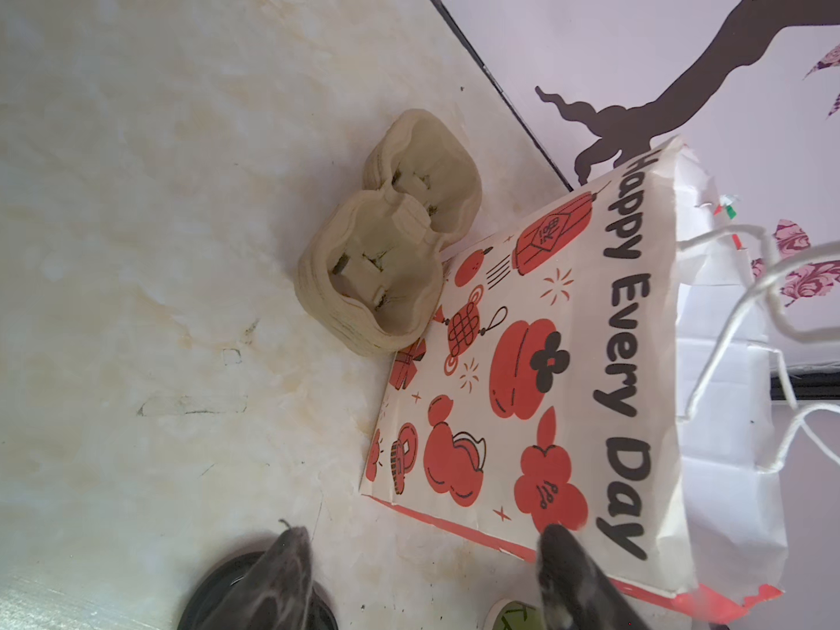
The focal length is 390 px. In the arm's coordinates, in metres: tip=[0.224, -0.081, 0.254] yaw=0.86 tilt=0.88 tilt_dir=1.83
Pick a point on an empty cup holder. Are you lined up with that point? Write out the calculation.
Empty cup holder: pixel (389, 240)
Where the gripper would land if lowered vertically: (231, 468)
Error right in the picture ≈ 0.096 m
Error up in the picture ≈ 0.172 m
Picture right, in the arm's axes = (cos(yaw), sin(yaw)) = (cos(0.86), sin(0.86)) = (0.652, 0.758)
Picture up, in the arm's axes = (-sin(yaw), cos(yaw)) = (-0.758, 0.652)
Move = error right * picture right + error up * picture up = 0.096 * (0.652, 0.758) + 0.172 * (-0.758, 0.652) = (-0.068, 0.185) m
New position = tip + move = (0.224, -0.081) + (-0.068, 0.185) = (0.156, 0.104) m
Length of the move = sqrt((-0.068)^2 + 0.185^2) = 0.197 m
Lined up (within 0.02 m)? 0.197 >= 0.02, so no
